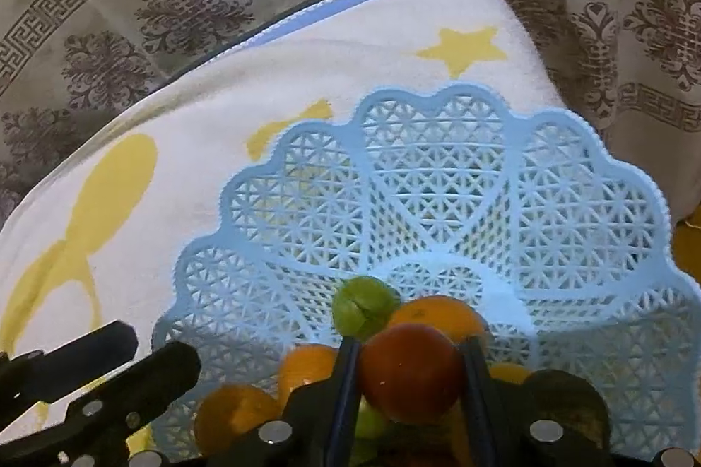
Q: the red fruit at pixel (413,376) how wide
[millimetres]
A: Approximately 28 mm.
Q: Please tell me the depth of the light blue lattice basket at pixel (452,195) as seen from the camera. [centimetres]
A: Approximately 19.5 cm.
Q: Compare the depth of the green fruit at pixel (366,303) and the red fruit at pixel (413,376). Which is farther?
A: The green fruit, by depth.
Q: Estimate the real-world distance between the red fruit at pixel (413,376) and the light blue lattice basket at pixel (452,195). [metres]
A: My estimate is 0.108 m.
